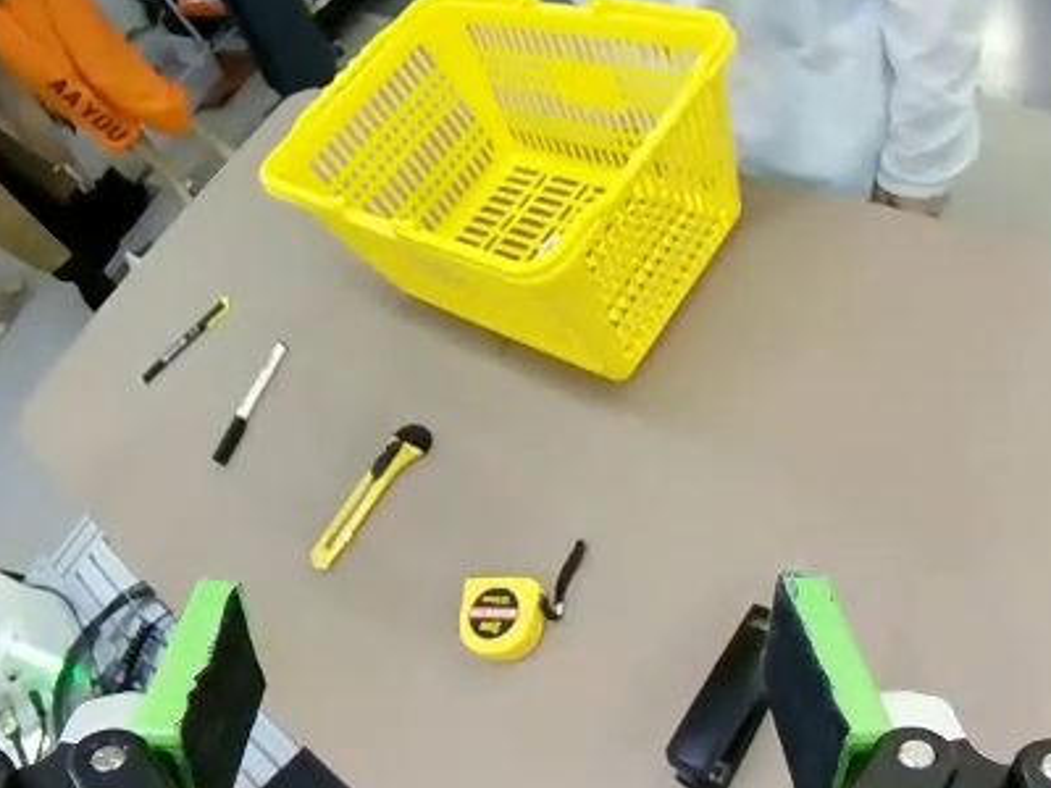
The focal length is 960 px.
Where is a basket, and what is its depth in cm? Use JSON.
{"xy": [521, 156], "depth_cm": 94.8}
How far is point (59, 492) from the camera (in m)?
2.461
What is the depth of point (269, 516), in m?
0.818
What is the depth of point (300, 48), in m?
2.757
